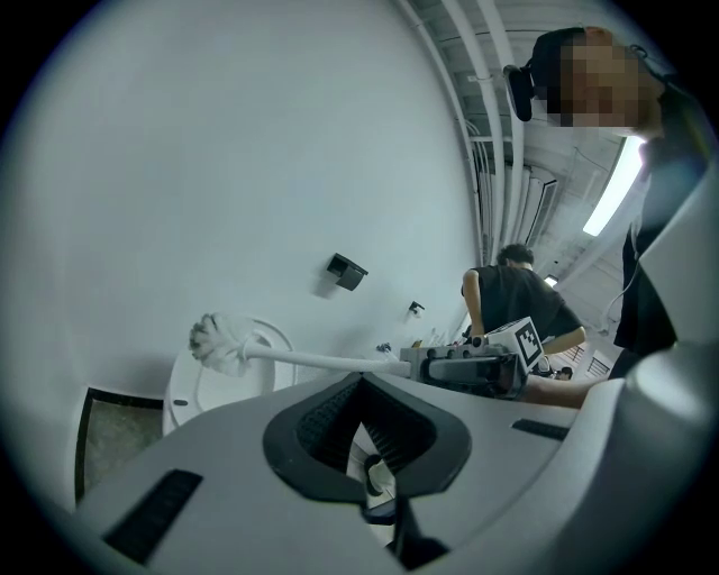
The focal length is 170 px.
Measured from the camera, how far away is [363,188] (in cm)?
81.5

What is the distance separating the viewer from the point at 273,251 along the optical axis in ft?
2.148

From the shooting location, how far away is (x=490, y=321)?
72.5cm

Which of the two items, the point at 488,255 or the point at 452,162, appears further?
the point at 488,255

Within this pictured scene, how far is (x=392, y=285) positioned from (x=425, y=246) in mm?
485

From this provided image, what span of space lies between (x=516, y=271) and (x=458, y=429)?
1.099m

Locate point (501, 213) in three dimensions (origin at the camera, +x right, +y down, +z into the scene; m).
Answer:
(1.993, -1.014, 1.834)

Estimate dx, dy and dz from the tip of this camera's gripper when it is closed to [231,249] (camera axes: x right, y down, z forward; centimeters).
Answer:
(-48.3, -19.2, 43.6)

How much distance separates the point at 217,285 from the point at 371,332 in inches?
44.79

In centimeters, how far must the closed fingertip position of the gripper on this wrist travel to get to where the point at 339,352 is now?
119.4

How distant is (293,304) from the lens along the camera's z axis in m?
0.815

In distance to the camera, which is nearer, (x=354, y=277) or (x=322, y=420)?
(x=322, y=420)

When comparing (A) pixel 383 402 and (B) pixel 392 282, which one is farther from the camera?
(B) pixel 392 282

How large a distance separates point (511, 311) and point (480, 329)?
18.4 centimetres

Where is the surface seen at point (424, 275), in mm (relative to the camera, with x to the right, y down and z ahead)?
(646, -107, 1595)

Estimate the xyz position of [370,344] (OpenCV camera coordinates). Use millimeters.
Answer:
(106, 511, 1452)

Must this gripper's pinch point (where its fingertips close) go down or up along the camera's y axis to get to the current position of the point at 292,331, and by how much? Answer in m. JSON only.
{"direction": "down", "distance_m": 0.193}

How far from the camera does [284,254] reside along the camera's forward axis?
2.273ft

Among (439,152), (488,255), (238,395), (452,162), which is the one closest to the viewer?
(238,395)

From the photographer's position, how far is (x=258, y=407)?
0.205 feet

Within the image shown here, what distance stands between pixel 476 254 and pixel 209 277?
3.506 meters

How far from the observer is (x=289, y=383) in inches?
19.91

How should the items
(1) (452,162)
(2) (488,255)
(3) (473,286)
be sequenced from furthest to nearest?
(2) (488,255) → (1) (452,162) → (3) (473,286)

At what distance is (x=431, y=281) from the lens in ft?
5.764

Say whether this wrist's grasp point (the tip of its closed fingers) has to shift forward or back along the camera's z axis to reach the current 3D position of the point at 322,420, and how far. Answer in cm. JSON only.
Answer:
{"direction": "back", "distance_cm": 4.1}

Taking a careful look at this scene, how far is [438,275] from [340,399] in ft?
6.494

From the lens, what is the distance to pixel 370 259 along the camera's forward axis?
103.9 centimetres
